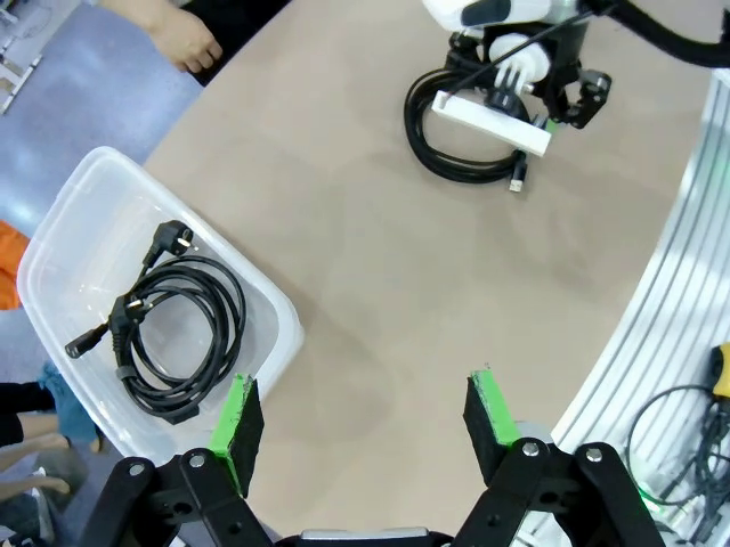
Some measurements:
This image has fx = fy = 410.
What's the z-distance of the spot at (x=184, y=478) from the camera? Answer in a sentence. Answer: The camera sees the spot at (x=184, y=478) at a depth of 0.090 metres.
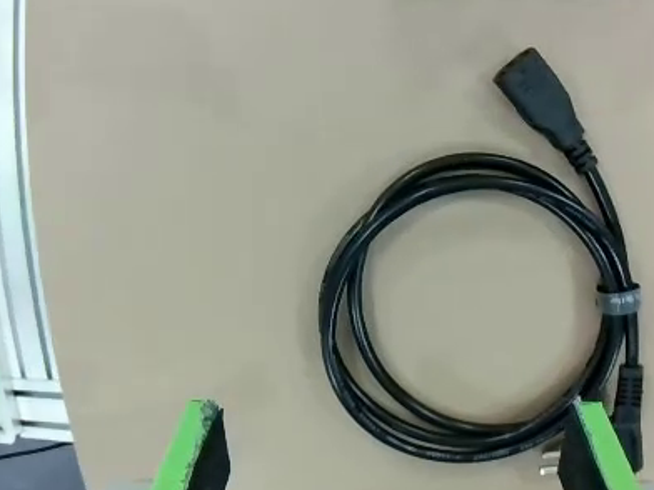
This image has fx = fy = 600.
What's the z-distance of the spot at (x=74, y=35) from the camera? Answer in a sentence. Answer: The camera sees the spot at (x=74, y=35) at a depth of 0.279 metres.
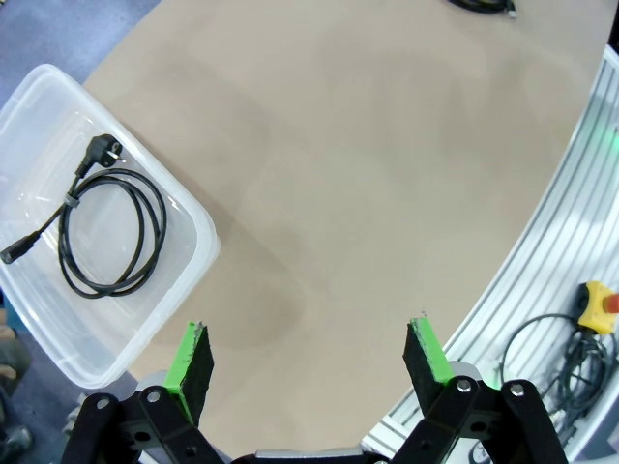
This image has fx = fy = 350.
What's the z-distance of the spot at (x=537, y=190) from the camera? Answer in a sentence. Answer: The camera sees the spot at (x=537, y=190) at a depth of 0.378 metres.
